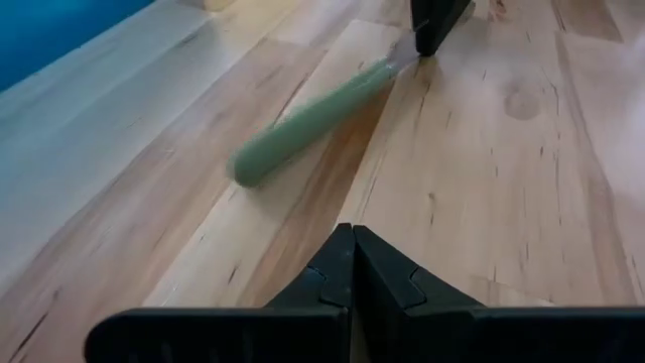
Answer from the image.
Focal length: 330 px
The camera sees the point at column 107, row 163 at a depth of 14.4 cm.
The camera sees the point at column 407, row 293 at a depth of 6.2 cm.
Measured from the camera, the point at column 583, row 22 is 23.9 cm away.
Of the point at column 73, row 121 and the point at column 286, row 251, the camera is closer to the point at column 286, row 251.
The point at column 381, row 286 sits 7.0 cm from the camera.
The estimated depth of the point at column 440, row 165 from the camera is 14.9 cm.
